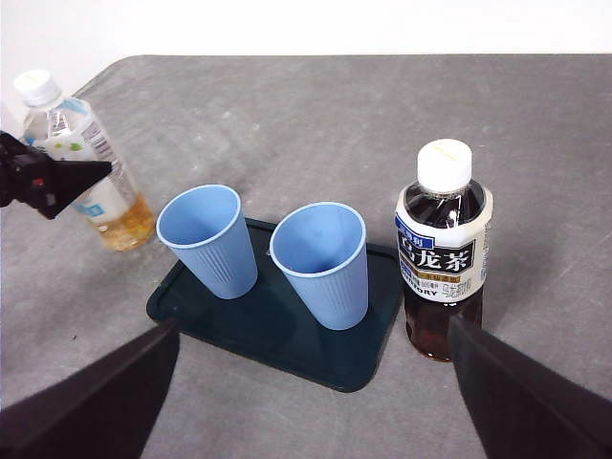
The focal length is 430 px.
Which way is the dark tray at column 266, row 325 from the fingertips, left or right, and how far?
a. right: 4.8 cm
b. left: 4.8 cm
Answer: b. left: 4.8 cm
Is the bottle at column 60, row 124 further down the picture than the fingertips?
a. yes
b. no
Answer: b. no
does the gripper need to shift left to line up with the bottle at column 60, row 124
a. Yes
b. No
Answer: a. Yes
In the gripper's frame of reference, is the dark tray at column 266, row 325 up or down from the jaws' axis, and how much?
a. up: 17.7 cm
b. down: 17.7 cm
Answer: b. down: 17.7 cm
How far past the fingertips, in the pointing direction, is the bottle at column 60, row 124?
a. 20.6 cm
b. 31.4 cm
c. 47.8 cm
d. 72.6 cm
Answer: b. 31.4 cm
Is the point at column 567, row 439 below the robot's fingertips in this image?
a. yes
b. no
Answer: a. yes
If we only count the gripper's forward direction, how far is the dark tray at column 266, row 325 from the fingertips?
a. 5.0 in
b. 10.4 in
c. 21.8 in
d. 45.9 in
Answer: b. 10.4 in
